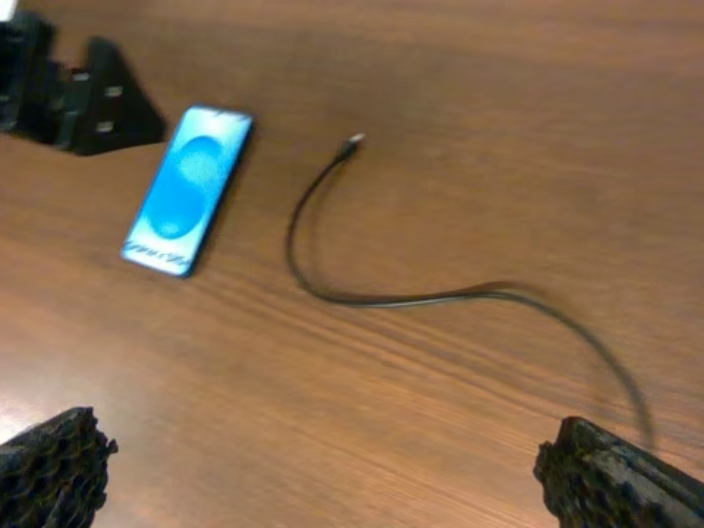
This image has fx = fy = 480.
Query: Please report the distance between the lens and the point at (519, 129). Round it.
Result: 0.38 m
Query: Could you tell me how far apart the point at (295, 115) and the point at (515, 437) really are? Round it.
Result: 0.32 m
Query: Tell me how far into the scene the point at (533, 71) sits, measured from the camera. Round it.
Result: 0.39 m
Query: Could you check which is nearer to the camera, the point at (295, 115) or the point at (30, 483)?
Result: The point at (30, 483)
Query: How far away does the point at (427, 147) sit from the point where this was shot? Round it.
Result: 0.39 m
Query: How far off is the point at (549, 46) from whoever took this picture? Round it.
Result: 0.40 m
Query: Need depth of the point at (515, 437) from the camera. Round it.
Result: 0.32 m
